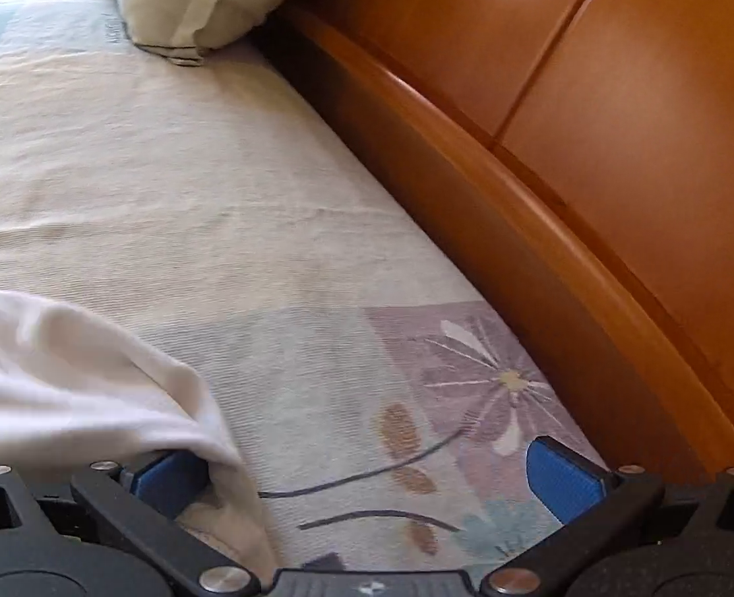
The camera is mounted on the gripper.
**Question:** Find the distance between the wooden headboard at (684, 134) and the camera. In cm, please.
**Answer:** 20.6 cm

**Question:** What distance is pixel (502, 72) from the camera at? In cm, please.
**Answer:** 29.8 cm

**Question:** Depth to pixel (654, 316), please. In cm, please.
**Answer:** 21.0 cm

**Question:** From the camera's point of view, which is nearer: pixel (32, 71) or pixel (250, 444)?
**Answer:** Pixel (250, 444)

